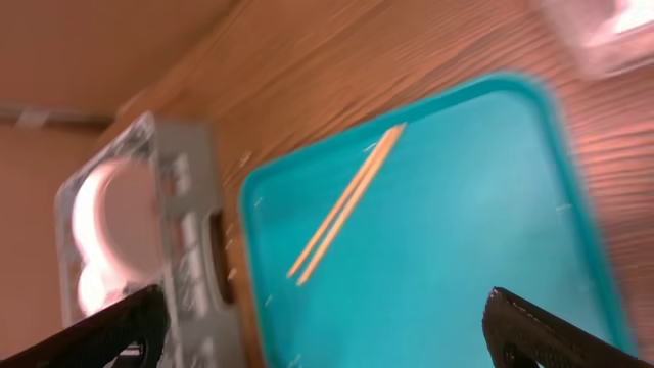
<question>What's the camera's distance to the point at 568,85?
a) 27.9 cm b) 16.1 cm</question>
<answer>a</answer>
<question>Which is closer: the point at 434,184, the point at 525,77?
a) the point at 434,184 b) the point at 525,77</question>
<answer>b</answer>
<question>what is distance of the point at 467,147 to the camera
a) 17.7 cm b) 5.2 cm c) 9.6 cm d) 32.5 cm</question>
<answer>d</answer>
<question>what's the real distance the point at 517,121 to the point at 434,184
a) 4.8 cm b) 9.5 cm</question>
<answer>b</answer>
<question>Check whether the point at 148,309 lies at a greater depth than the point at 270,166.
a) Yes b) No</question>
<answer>b</answer>
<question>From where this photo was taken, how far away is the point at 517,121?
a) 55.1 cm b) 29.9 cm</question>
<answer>b</answer>
